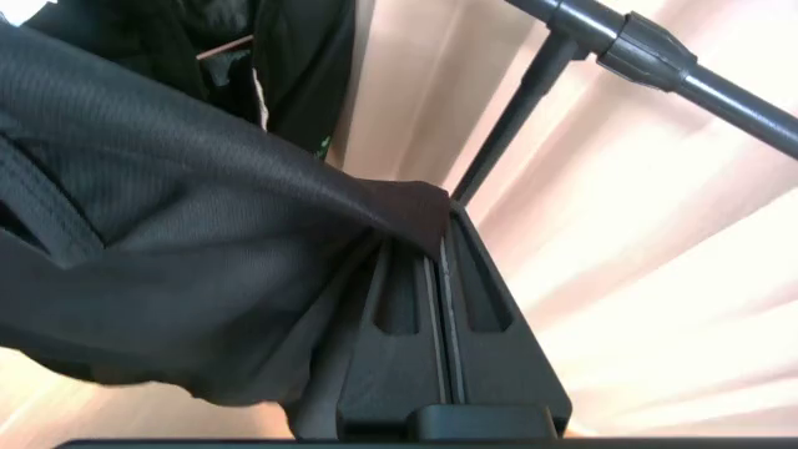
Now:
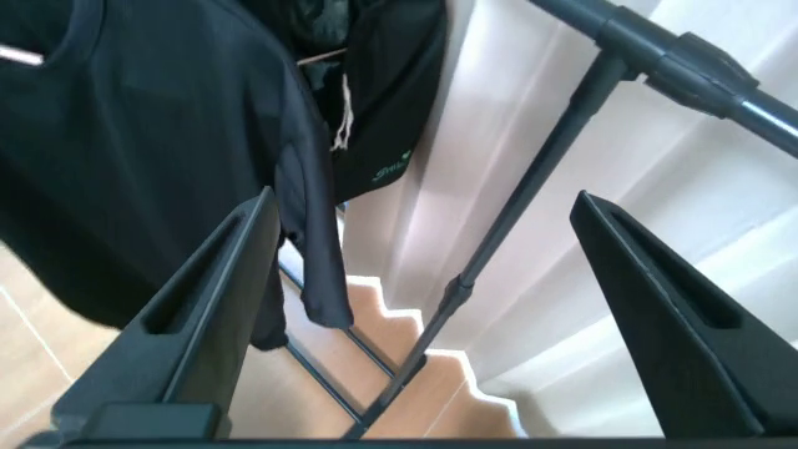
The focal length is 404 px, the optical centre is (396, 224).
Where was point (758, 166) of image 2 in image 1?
[650, 114]
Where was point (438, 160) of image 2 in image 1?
[356, 141]
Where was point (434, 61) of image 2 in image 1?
[345, 41]
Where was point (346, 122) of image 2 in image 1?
[262, 119]
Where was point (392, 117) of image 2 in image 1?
[307, 105]
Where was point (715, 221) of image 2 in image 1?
[618, 165]
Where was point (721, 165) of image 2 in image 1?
[620, 115]
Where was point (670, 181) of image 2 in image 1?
[578, 134]
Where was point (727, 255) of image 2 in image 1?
[629, 192]
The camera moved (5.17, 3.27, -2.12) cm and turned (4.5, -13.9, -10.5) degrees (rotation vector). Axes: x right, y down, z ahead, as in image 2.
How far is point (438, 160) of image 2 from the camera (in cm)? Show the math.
Match in image 1: (356, 141)
Lens distortion: small
Corrected for the turn = (356, 141) rotated by (-4.5, 13.9, 10.5) degrees = (467, 176)
Parallax in x = 467 - 438 = 29 px
Pixels from centre = 467 - 396 = 71 px
Depth = (focal length * move right - pixels from centre * move ahead) / parallax = (404 * 5.17 - 71 * (-2.12)) / 29 = (2088.68 - (-150.52)) / 29 = 2239.2 / 29 = 77.2 cm
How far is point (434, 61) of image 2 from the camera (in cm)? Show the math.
Match in image 1: (345, 41)
Lens distortion: small
Corrected for the turn = (345, 41) rotated by (-4.5, 13.9, 10.5) degrees = (474, 79)
Parallax in x = 474 - 434 = 40 px
Pixels from centre = 474 - 396 = 78 px
Depth = (focal length * move right - pixels from centre * move ahead) / parallax = (404 * 5.17 - 78 * (-2.12)) / 40 = (2088.68 - (-165.36)) / 40 = 2254.04 / 40 = 56.4 cm
